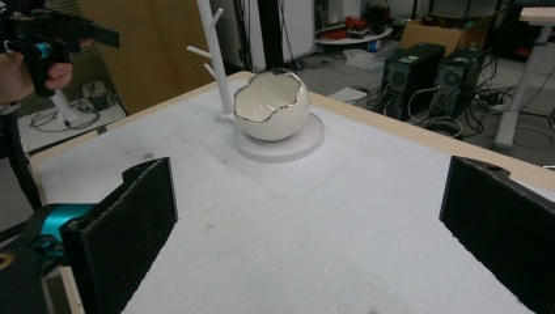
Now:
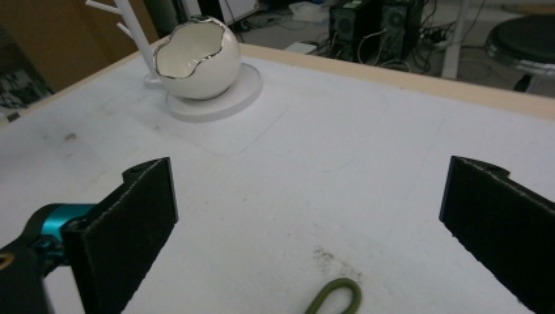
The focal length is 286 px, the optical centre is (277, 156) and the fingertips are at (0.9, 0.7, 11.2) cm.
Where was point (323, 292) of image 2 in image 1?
out of view
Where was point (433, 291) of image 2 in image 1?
out of view
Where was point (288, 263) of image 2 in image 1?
out of view
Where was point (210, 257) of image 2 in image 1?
[267, 296]
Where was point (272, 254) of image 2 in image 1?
[327, 306]
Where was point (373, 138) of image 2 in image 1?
[431, 206]
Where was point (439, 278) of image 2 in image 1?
out of view
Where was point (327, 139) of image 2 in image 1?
[385, 200]
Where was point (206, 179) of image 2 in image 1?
[267, 219]
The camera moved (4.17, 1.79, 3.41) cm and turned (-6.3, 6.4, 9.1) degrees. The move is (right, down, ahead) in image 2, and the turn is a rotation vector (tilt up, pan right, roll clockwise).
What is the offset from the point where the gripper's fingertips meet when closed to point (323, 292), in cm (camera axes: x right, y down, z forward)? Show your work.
Match in image 1: out of view, so can't triangulate
Estimated depth: about 22.9 cm
Right of the camera: about 3.8 cm
Down from the camera: about 11.0 cm
Offset = (right, down, depth) - fingertips = (3.8, 11.0, 22.9) - (0.9, 0.7, 11.2) = (2.9, 10.3, 11.7) cm
Would closing now pinch that exact spot? no
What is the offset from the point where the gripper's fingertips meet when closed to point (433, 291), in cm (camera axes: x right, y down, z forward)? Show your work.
Match in image 1: out of view, so can't triangulate
Estimated depth: about 22.0 cm
Right of the camera: about 12.2 cm
Down from the camera: about 10.5 cm
Offset = (right, down, depth) - fingertips = (12.2, 10.5, 22.0) - (0.9, 0.7, 11.2) = (11.3, 9.8, 10.8) cm
Would closing now pinch that exact spot? no
